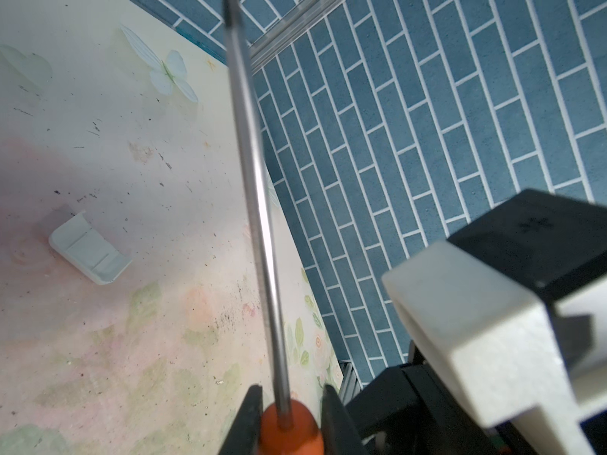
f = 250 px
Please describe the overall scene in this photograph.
A gripper holds a tool with a metal shaft and an orange handle above a pale, marked surface decorated with faded plant and butterfly motifs. A small white plastic piece lies on the surface, and a wall with a blue brick-like tile pattern stands beside it. Part of the black and white robotic hardware is visible at the right.
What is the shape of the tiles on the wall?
The wall tiles are rectangular.
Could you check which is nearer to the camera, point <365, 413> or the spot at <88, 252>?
Pretty sure it's point <365, 413>.
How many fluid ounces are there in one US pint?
There are 16 US fluid ounces in one US liquid pint.
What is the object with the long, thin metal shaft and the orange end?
It appears to be a screwdriver.
